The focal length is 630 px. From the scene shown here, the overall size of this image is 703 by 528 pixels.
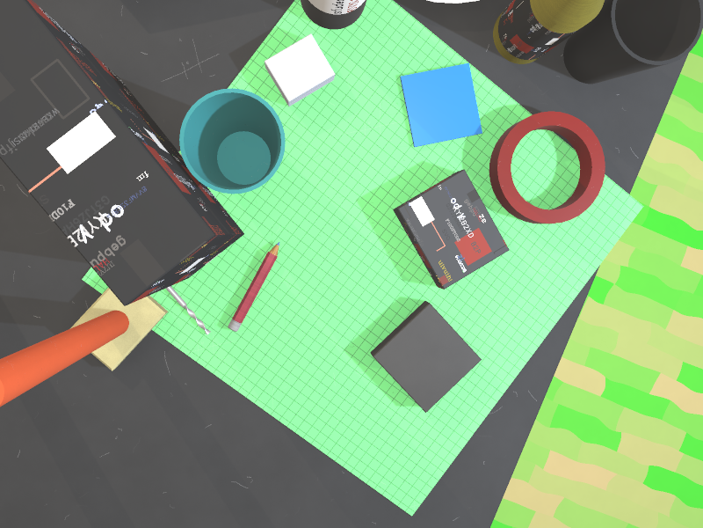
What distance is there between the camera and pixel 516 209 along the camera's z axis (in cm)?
56.9

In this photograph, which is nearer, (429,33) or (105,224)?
(105,224)

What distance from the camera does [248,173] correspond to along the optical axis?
566mm

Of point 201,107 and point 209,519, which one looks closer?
point 201,107

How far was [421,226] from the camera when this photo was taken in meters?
0.557

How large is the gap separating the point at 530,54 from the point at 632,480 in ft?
4.656

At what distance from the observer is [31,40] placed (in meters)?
0.340

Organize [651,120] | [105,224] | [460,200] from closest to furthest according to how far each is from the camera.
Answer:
[105,224] < [460,200] < [651,120]

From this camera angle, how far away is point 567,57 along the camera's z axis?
0.583 meters

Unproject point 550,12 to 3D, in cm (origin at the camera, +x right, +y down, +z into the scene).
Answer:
(15.0, -19.0, 47.7)

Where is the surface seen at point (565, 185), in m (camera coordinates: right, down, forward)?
(0.203, -0.074, 0.597)

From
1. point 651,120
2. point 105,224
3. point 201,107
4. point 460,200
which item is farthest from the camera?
point 651,120

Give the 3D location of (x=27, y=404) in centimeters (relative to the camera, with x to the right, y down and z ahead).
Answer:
(-28.9, 12.5, 56.3)

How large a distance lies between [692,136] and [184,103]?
1.456m

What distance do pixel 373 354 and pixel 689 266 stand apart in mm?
1339

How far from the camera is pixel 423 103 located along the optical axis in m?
0.577

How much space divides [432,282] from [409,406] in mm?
118

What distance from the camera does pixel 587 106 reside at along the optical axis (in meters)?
0.597

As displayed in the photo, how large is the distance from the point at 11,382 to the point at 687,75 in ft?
5.602

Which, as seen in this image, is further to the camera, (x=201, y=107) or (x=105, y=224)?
(x=201, y=107)

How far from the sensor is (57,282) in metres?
0.560

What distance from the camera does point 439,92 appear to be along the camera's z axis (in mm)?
578

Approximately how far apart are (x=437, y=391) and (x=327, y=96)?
0.937 ft
